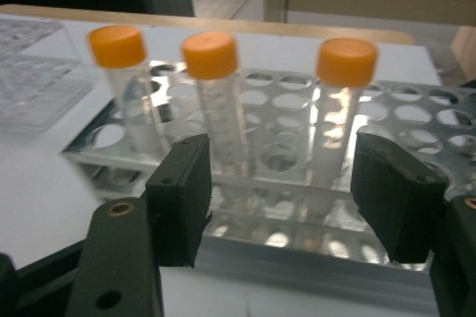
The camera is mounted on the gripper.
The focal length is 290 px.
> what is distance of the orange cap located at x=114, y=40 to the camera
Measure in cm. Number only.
11.0
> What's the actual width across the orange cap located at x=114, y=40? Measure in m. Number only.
0.019
